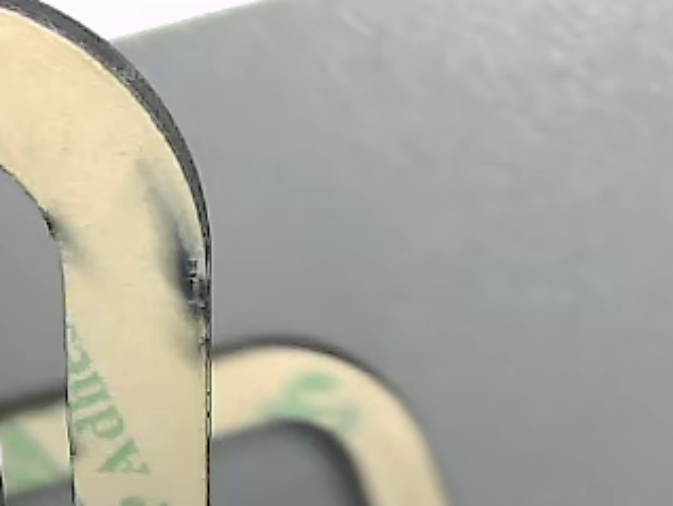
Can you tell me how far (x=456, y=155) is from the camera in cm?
23.9

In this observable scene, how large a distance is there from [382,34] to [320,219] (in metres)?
0.032

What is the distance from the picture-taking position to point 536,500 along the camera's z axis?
0.838ft

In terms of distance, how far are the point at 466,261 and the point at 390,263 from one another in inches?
0.50

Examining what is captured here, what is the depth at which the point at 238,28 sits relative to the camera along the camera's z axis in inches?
9.18

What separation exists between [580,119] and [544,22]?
0.057ft

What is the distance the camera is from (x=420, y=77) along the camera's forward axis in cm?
23.5

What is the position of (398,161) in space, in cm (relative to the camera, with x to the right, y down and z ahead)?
(1.0, -1.5, 23.9)

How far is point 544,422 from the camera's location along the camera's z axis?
0.825 feet

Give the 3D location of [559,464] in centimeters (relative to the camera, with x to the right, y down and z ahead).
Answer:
(4.0, 3.7, 25.4)

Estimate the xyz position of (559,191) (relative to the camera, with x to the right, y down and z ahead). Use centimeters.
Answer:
(3.7, -1.0, 24.1)

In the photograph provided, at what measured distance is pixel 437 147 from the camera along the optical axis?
23.8 cm

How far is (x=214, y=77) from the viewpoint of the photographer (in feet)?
0.771

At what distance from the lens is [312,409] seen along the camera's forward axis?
8.92 inches

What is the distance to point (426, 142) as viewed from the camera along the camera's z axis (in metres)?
0.238

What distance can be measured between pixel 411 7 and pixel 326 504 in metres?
0.088

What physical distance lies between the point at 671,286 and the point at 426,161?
48 millimetres

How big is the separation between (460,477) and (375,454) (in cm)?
2.9
